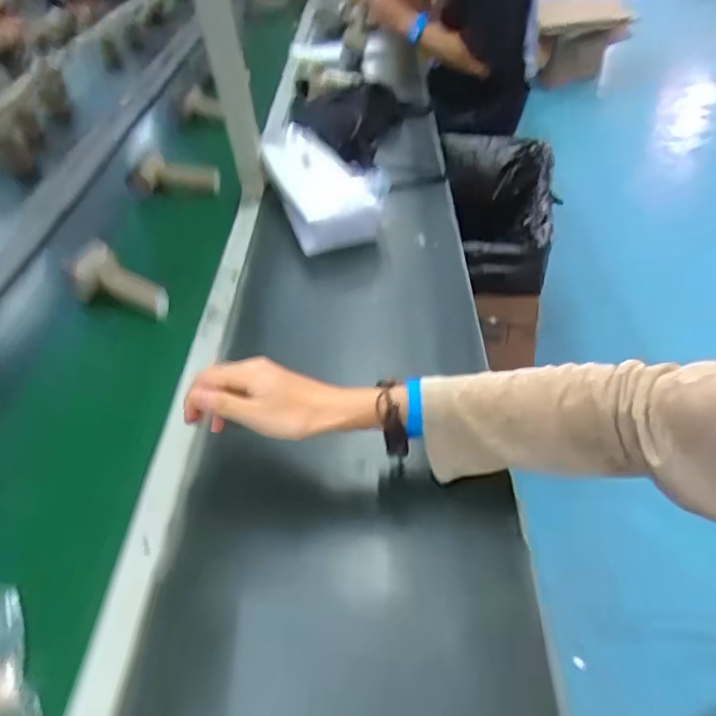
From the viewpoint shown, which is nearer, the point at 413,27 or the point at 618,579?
the point at 618,579

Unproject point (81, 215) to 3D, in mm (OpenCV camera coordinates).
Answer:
(-463, -239, 928)

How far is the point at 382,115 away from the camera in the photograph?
1012 millimetres

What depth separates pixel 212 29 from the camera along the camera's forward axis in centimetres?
70.6

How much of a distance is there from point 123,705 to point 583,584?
15.46 inches

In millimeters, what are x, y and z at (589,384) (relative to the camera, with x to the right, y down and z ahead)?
(179, 20, 429)

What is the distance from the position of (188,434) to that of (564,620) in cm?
36.5

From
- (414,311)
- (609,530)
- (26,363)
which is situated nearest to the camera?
(609,530)

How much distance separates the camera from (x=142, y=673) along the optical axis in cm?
46.6

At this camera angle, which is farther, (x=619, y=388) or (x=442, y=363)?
(x=442, y=363)

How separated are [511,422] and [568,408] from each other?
4.4 centimetres

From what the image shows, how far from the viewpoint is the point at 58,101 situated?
44.93 inches

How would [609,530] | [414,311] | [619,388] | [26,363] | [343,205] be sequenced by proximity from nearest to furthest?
1. [619,388]
2. [609,530]
3. [414,311]
4. [343,205]
5. [26,363]

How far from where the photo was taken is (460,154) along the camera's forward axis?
1.432 meters

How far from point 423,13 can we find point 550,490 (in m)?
1.089

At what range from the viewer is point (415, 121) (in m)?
1.043

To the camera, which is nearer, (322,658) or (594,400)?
(594,400)

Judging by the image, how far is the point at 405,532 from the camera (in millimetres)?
495

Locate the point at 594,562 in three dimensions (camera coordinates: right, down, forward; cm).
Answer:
(19.7, 17.0, 46.1)

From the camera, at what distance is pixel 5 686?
378 millimetres

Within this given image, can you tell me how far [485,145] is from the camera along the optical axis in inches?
50.63

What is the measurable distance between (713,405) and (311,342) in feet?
1.643

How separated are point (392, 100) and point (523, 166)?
437 millimetres
